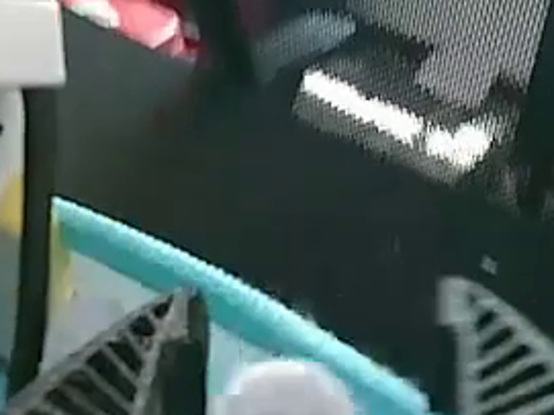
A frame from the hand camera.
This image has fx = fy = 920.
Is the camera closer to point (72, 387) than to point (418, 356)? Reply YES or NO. YES
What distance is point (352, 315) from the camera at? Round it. around 36 cm
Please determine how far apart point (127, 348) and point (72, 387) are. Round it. around 1 cm
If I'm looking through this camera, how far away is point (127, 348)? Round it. around 12 cm
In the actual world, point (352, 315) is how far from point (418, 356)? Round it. around 3 cm
